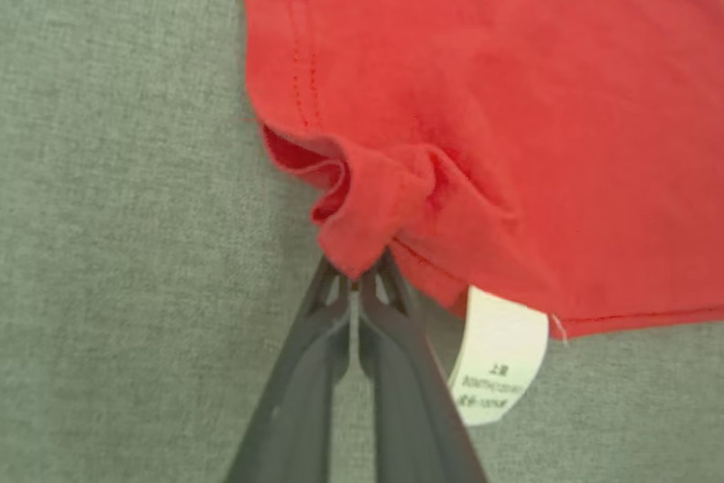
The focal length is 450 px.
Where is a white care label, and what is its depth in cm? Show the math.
Location: (499, 356)
Edges: (484, 424), (511, 301)
Size in pixels = √((511 − 484)² + (424 − 301)²) = 126 px
Physical size ≈ 2.9 cm
Depth = focal length × physical size ÷ size in pixels = 450 × 2.9 ÷ 126 = 10.4 cm
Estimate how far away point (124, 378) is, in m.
0.094
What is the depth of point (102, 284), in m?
0.096
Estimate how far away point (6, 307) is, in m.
0.090
